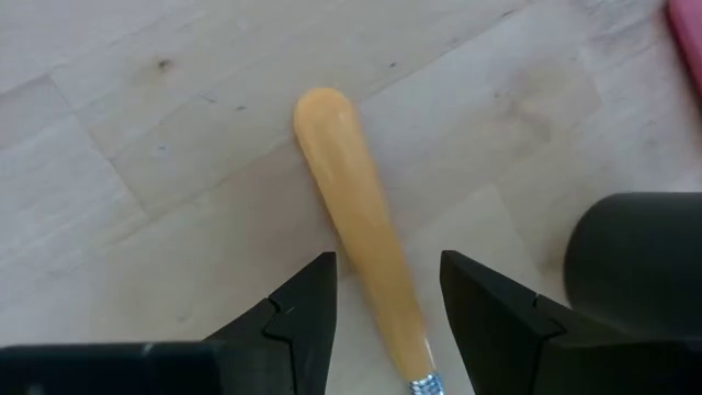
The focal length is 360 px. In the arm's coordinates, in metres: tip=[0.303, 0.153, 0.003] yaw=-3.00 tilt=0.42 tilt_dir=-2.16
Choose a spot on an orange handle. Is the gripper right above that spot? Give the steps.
Orange handle: pixel (351, 187)
Going straight down, the gripper lands at: (382, 260)
Offset right in the picture ≈ -0.011 m
Offset up in the picture ≈ 0.024 m
Picture right, in the arm's axes = (cos(yaw), sin(yaw)) = (cos(-3.00), sin(-3.00)) = (-0.990, -0.141)
Picture up, in the arm's axes = (-sin(yaw), cos(yaw)) = (0.141, -0.990)
Move = offset right × picture right + offset up × picture up = -0.011 × (-0.990, -0.141) + 0.024 × (0.141, -0.990) = (0.014, -0.022) m
Target = tip + move = (0.303, 0.153) + (0.014, -0.022) = (0.317, 0.131) m
Length of the move = √(0.014² + (-0.022)²) = 0.026 m
Lined up (within 0.02 m)? 0.026 ≥ 0.02, so no
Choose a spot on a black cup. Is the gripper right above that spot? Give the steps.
Black cup: pixel (636, 252)
Going straight down, the gripper lands at: (382, 260)
Offset right in the picture ≈ 0.081 m
Offset up in the picture ≈ 0.002 m
Picture right, in the arm's axes = (cos(yaw), sin(yaw)) = (cos(-3.00), sin(-3.00)) = (-0.990, -0.141)
Picture up, in the arm's axes = (-sin(yaw), cos(yaw)) = (0.141, -0.990)
Move = offset right × picture right + offset up × picture up = 0.081 × (-0.990, -0.141) + 0.002 × (0.141, -0.990) = (-0.080, -0.013) m
Target = tip + move = (0.303, 0.153) + (-0.080, -0.013) = (0.223, 0.140) m
Length of the move = √((-0.080)² + (-0.013)²) = 0.081 m
Lined up (within 0.02 m)? 0.081 ≥ 0.02, so no
